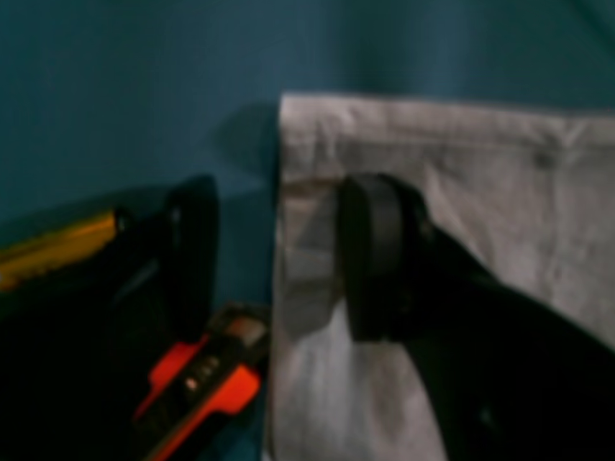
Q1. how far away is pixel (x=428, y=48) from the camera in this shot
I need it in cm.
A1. 11.5 centimeters

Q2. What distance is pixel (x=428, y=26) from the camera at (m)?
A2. 0.115 meters

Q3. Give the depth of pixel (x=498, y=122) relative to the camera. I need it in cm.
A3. 11.3 centimeters

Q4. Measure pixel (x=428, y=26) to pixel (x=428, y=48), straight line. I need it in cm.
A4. 0.6 centimeters

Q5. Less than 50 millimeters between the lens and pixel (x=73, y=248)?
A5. no

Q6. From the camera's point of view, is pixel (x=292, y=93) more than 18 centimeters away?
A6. no

